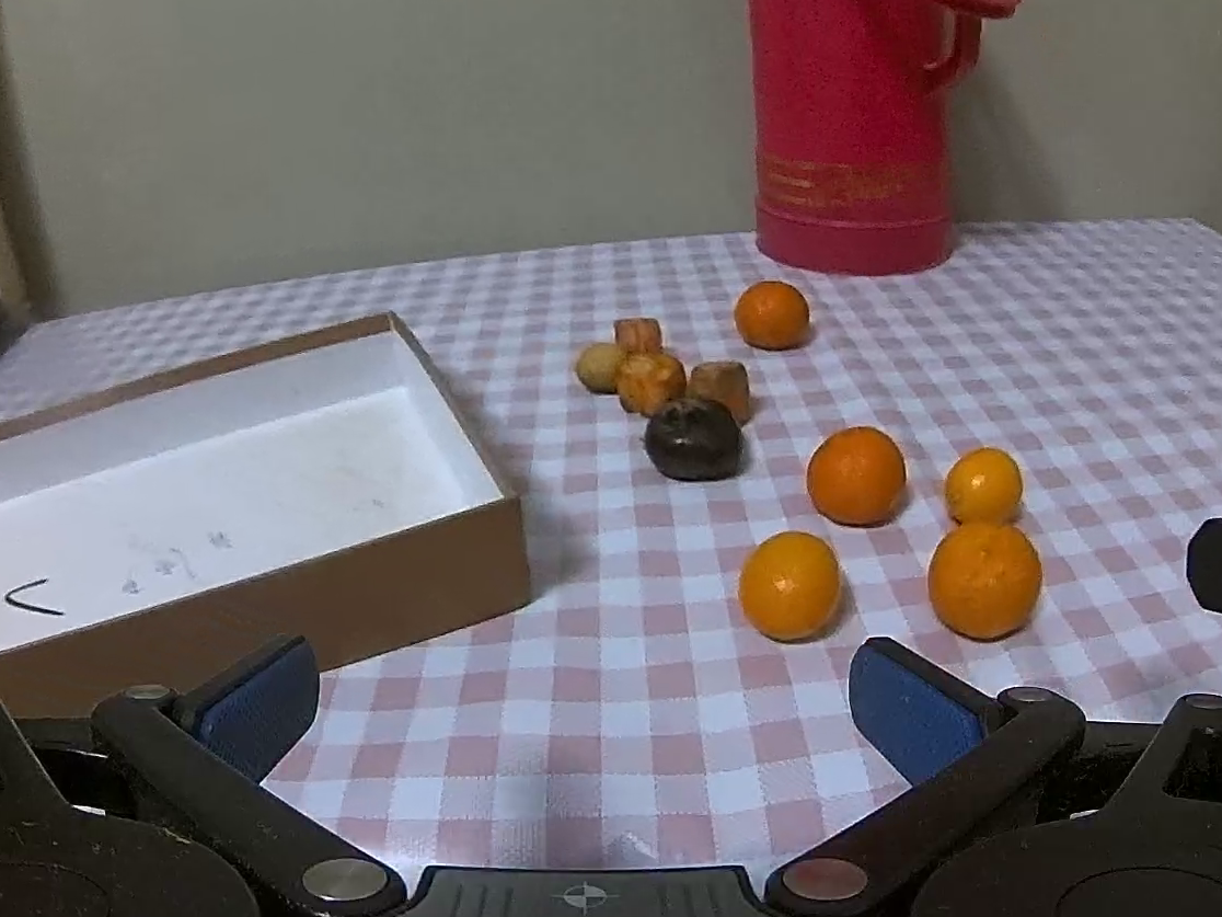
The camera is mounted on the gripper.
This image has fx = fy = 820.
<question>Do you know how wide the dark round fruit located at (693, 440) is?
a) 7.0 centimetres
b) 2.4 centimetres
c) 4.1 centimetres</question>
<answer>c</answer>
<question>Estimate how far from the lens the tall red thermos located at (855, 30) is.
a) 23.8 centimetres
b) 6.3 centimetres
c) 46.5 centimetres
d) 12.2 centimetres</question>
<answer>c</answer>
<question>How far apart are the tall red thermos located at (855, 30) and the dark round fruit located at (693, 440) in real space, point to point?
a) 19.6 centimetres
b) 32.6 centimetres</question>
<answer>b</answer>
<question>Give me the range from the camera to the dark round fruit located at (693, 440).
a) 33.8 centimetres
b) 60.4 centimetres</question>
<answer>a</answer>
